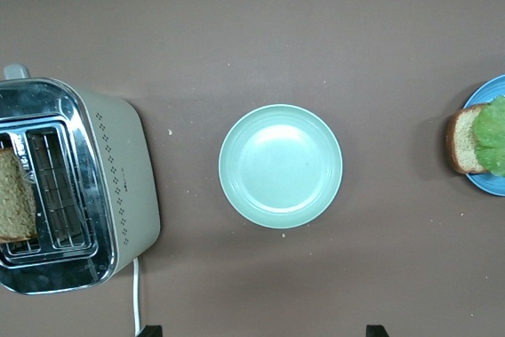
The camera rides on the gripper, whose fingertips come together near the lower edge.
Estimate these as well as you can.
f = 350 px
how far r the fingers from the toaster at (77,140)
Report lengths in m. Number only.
0.34
